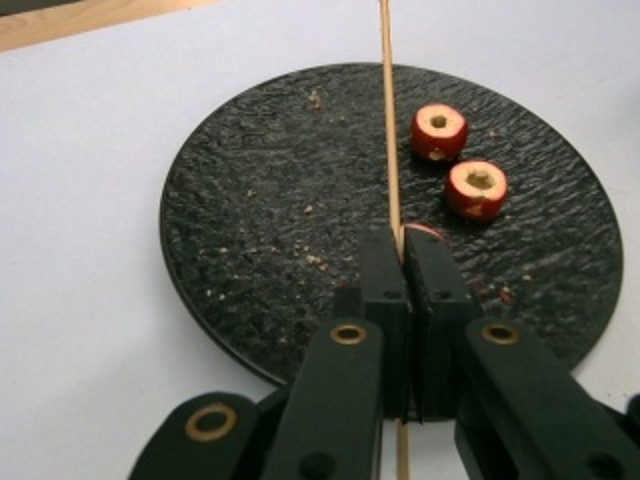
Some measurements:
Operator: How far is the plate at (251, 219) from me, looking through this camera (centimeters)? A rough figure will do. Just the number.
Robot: 20
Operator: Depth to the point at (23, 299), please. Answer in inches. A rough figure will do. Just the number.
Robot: 8
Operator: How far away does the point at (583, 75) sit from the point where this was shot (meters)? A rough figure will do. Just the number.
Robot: 0.31
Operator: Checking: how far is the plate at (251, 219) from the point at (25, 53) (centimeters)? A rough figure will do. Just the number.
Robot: 22
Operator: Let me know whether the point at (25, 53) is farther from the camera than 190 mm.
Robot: Yes
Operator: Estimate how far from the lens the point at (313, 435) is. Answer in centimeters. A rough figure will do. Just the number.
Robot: 5
